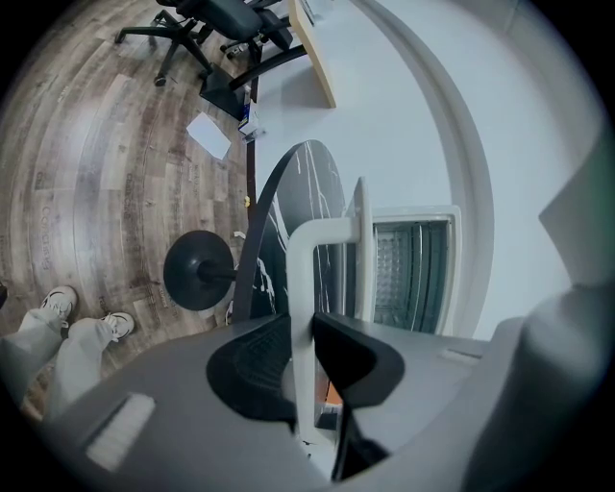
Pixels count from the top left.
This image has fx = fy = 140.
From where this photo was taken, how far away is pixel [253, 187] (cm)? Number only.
100.7
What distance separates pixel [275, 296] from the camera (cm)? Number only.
10.5
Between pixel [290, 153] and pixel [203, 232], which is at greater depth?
pixel [203, 232]
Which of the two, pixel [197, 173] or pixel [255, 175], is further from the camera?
pixel [255, 175]
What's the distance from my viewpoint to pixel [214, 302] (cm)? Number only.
72.0
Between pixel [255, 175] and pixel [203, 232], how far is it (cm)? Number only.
56.1
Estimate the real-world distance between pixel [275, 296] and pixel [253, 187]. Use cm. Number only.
106.9
